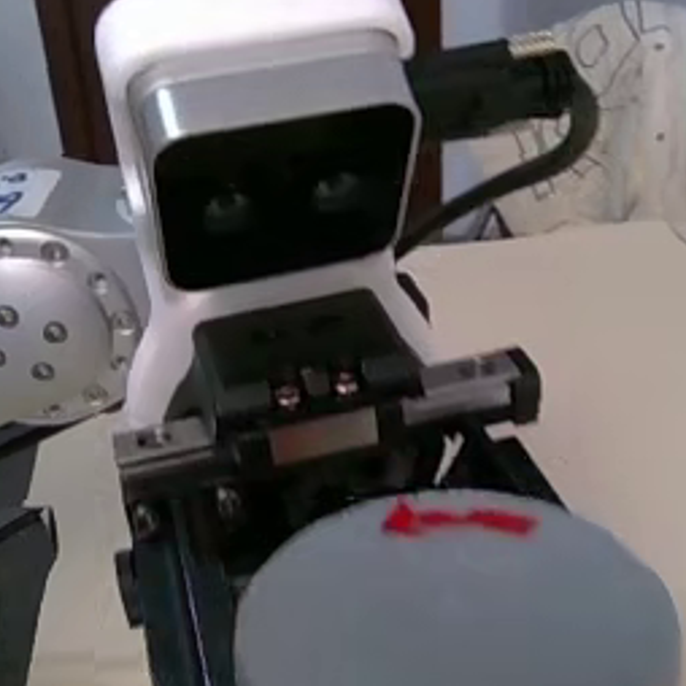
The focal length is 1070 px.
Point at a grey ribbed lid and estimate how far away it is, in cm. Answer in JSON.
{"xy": [452, 673], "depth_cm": 10.9}
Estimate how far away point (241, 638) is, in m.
0.117
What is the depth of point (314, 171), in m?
0.168
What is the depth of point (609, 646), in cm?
11.1
